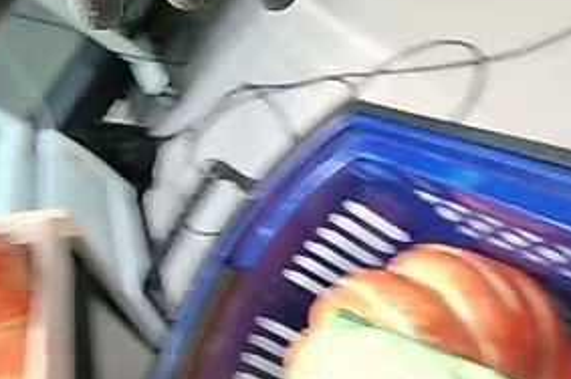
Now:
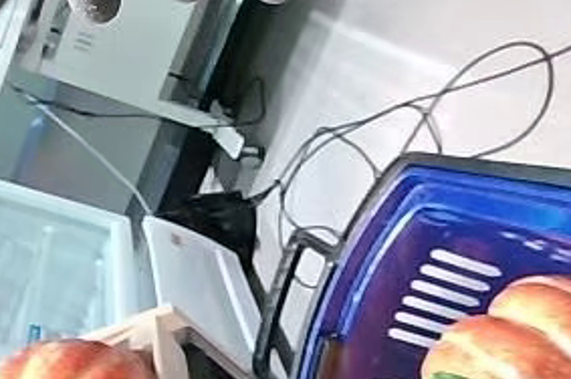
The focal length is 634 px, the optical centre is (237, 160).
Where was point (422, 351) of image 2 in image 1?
[311, 297]
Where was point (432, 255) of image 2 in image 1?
[346, 206]
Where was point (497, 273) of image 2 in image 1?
[402, 236]
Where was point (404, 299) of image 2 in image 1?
[306, 243]
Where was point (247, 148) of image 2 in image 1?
[167, 86]
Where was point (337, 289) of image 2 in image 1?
[254, 220]
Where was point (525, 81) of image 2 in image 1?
[457, 78]
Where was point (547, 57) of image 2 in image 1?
[483, 60]
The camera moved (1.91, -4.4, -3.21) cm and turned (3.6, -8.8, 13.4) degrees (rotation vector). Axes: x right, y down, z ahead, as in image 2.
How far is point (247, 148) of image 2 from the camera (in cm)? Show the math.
In image 1: (167, 86)
Lens distortion: small
Corrected for the turn = (167, 86) rotated by (-3.6, 8.8, -13.4) degrees = (253, 133)
Disparity in y = 133 - 148 = -15 px
Pixels from centre = 133 - 160 = -27 px
Depth = (focal length * move down - pixels from centre * move ahead) / disparity = (634 * (-4.4) - (-27) * (-3.21)) / (-15) = (-2789.6 - 86.67) / (-15) = -2876.27 / (-15) = 191.8 cm
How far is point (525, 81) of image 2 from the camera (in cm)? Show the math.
In image 1: (457, 78)
Lens distortion: small
Corrected for the turn = (457, 78) rotated by (-3.6, 8.8, -13.4) degrees = (547, 51)
Disparity in y = 51 - 81 = -30 px
Pixels from centre = 51 - 160 = -109 px
Depth = (focal length * move down - pixels from centre * move ahead) / disparity = (634 * (-4.4) - (-109) * (-3.21)) / (-30) = (-2789.6 - 349.89) / (-30) = -3139.49 / (-30) = 104.6 cm
